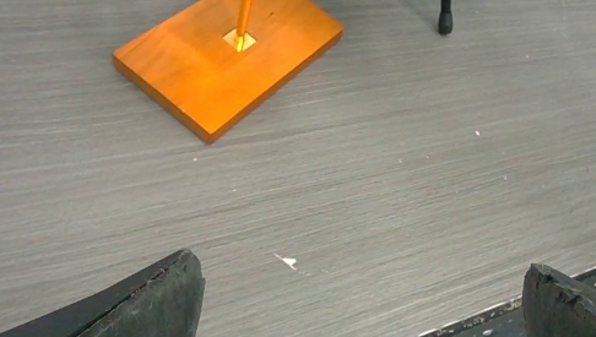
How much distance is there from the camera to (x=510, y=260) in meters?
0.516

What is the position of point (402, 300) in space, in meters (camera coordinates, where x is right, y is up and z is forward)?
(0.096, -0.121, 0.470)

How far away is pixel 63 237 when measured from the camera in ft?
1.454

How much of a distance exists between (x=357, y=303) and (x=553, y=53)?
478 millimetres

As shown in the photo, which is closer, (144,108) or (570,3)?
(144,108)

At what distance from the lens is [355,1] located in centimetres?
66.1

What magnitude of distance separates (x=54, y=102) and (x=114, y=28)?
103 millimetres

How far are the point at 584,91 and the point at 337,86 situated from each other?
355mm

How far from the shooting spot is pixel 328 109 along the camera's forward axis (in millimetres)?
564

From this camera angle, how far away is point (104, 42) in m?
0.549

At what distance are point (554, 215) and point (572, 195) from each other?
0.044 metres

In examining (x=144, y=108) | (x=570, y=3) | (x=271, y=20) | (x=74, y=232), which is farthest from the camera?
(x=570, y=3)

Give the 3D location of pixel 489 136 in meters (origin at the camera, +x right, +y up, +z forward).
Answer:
(0.224, 0.038, 0.597)

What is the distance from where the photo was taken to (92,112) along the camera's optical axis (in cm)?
50.7

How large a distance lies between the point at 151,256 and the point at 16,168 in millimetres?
130

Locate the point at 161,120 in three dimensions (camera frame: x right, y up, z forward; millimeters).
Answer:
(-123, 43, 517)

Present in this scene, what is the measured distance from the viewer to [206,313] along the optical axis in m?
0.433

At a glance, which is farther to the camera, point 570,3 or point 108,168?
point 570,3

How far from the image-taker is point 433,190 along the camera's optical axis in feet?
1.773

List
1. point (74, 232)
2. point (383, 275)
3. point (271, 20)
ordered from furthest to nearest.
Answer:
point (271, 20)
point (383, 275)
point (74, 232)

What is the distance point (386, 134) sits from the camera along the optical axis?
565mm

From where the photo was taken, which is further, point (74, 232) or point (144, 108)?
point (144, 108)

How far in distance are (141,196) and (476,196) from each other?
1.085 feet
